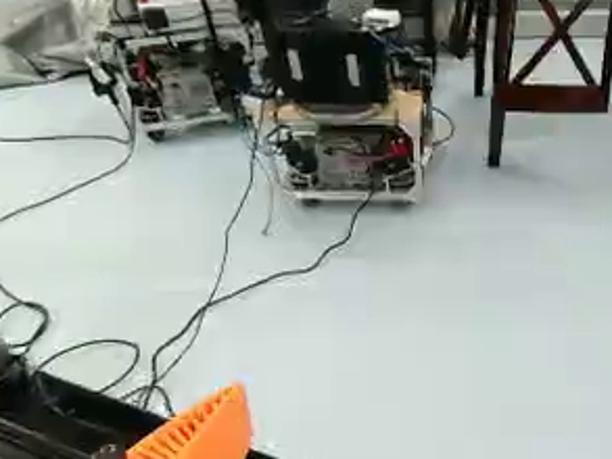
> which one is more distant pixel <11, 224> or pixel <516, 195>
Pixel <11, 224>.
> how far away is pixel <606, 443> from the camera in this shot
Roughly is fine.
3 feet.
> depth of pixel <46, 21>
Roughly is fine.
12 feet.
